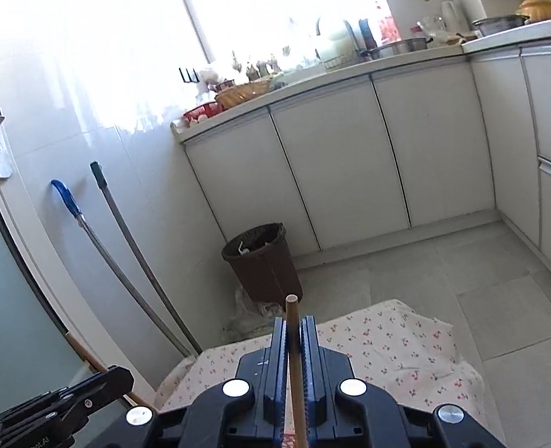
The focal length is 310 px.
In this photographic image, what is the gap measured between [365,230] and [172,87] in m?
1.101

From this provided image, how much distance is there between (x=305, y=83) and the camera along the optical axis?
108.3 centimetres

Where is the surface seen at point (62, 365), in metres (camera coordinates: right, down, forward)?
(-0.421, 0.260, 0.455)

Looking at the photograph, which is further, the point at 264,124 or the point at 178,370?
the point at 264,124

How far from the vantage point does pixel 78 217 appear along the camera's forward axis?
0.669m

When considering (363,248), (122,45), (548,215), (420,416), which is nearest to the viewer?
(420,416)

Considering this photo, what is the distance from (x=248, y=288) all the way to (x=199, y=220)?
352 millimetres

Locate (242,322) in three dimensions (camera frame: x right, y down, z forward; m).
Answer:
(-0.133, 0.382, 1.166)

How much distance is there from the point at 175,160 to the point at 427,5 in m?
1.537

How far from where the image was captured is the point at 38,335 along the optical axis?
431mm

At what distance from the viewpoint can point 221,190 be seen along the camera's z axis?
1.344 m

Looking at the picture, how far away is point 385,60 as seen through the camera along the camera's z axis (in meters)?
0.984

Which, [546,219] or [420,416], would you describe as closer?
[420,416]

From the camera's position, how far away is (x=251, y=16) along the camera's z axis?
159.2cm

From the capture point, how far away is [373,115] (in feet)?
3.570

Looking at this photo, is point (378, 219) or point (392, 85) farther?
point (378, 219)

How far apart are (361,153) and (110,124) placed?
0.921m

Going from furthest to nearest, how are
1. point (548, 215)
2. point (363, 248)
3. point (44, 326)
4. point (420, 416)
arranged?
point (363, 248), point (548, 215), point (44, 326), point (420, 416)

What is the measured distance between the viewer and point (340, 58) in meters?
1.385

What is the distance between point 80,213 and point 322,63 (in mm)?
1351

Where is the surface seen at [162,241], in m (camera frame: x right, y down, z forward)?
(-0.392, 0.056, 1.029)

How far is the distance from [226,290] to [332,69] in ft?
3.909

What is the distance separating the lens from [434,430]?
2.15 inches
